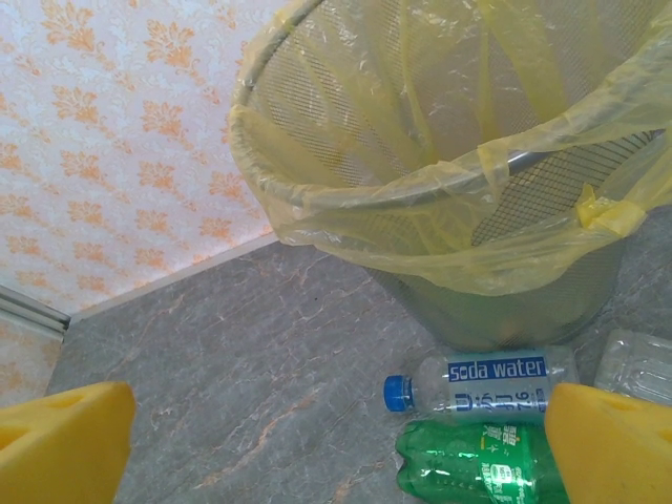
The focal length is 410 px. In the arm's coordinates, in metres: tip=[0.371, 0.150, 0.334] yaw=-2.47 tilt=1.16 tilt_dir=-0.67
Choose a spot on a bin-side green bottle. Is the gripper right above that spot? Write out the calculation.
Bin-side green bottle: at (473, 462)
Where the gripper would land: below the image
Gap right in the image ≈ -0.027 m
Gap up in the image ≈ 0.028 m
Image right, in the arm's axes = (cos(yaw), sin(yaw)) = (cos(-2.47), sin(-2.47)) = (-0.783, -0.622)
Image up, in the arm's axes = (-sin(yaw), cos(yaw)) = (0.622, -0.783)
Move = gap right · image right + gap up · image up = -0.027 · (-0.783, -0.622) + 0.028 · (0.622, -0.783) = (0.039, -0.005) m
New position = tip + move = (0.371, 0.150) + (0.039, -0.005) = (0.410, 0.145) m
Length of the move = √(0.039² + (-0.005)²) = 0.039 m
Lined up (within 0.02 m)? 0.039 ≥ 0.02, so no
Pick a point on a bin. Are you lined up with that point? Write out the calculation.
Bin: at (347, 200)
Where the gripper would land: below the image
Gap right in the image ≈ -0.014 m
Gap up in the image ≈ 0.098 m
Image right, in the arm's axes = (cos(yaw), sin(yaw)) = (cos(-2.47), sin(-2.47)) = (-0.783, -0.622)
Image up, in the arm's axes = (-sin(yaw), cos(yaw)) = (0.622, -0.783)
Move = gap right · image right + gap up · image up = -0.014 · (-0.783, -0.622) + 0.098 · (0.622, -0.783) = (0.072, -0.068) m
New position = tip + move = (0.371, 0.150) + (0.072, -0.068) = (0.443, 0.082) m
Length of the move = √(0.072² + (-0.068)²) = 0.099 m
Lined up (within 0.02 m)? 0.099 ≥ 0.02, so no
